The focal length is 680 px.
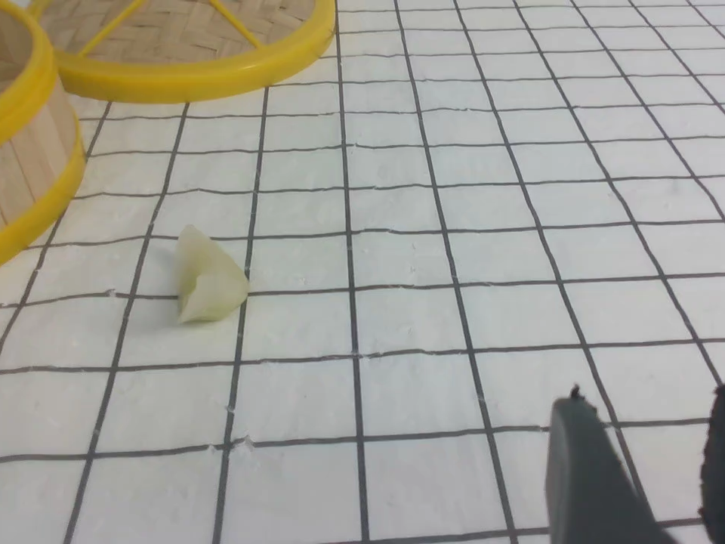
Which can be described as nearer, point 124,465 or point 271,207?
point 124,465

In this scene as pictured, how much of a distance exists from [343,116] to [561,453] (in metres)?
0.353

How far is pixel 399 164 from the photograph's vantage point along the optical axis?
0.384 metres

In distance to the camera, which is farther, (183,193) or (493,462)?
(183,193)

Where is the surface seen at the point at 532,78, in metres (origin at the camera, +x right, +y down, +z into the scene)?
(0.113, -0.128, 0.455)

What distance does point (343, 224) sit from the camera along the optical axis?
1.131 ft

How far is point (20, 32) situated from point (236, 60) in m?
0.121

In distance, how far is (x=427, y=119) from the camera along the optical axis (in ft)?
1.378

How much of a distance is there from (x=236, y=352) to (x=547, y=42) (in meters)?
0.346

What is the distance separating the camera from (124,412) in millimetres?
261

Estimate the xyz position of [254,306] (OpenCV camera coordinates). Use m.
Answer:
(-0.047, 0.015, 0.302)

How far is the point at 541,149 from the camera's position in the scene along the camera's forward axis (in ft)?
1.288

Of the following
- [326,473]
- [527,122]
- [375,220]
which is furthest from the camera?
[527,122]

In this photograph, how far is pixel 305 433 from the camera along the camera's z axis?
0.252m

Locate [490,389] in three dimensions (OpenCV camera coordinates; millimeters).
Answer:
(50, 46, 265)

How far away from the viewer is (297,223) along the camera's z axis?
0.345 m

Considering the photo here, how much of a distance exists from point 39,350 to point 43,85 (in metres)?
0.132

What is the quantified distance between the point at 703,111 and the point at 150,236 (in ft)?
1.096

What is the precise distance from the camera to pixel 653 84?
1.465ft

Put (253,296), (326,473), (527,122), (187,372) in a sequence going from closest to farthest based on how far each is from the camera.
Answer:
(326,473), (187,372), (253,296), (527,122)

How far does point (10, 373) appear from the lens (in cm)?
27.6

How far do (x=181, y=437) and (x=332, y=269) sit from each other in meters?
0.105
